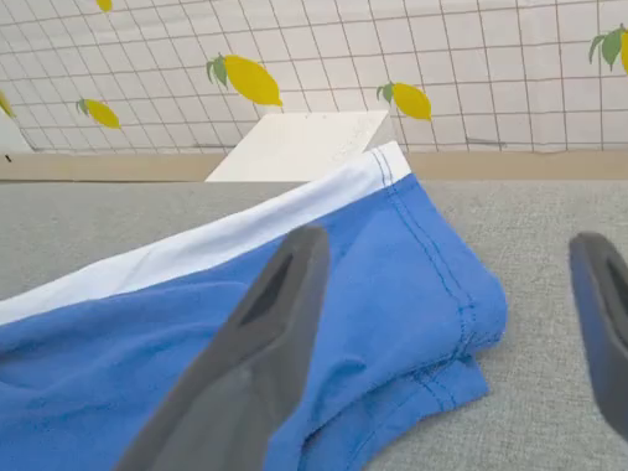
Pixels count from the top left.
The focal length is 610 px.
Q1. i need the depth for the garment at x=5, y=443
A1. 25.2 cm or so.

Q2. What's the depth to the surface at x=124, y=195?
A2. Approximately 45.9 cm.

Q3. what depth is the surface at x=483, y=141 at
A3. Close to 85.8 cm.

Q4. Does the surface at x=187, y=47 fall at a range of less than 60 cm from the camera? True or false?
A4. False.

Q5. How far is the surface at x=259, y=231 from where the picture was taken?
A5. Somewhere near 31.6 cm.

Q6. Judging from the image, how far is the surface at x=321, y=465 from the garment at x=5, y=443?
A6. Roughly 12.1 cm in a straight line.

